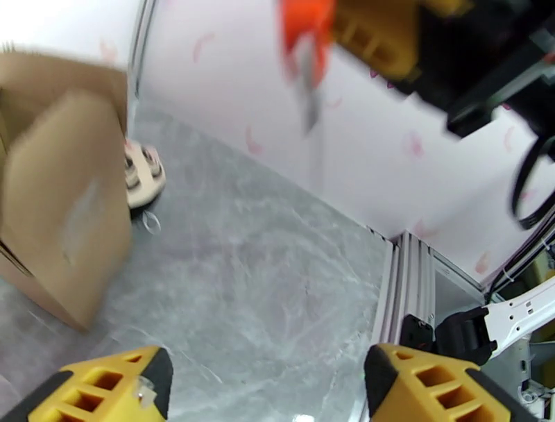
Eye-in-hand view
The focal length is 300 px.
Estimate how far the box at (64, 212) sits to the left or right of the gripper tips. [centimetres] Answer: Close to 13.3 centimetres to the left.
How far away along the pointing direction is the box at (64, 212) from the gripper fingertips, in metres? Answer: Around 0.078 metres to go.
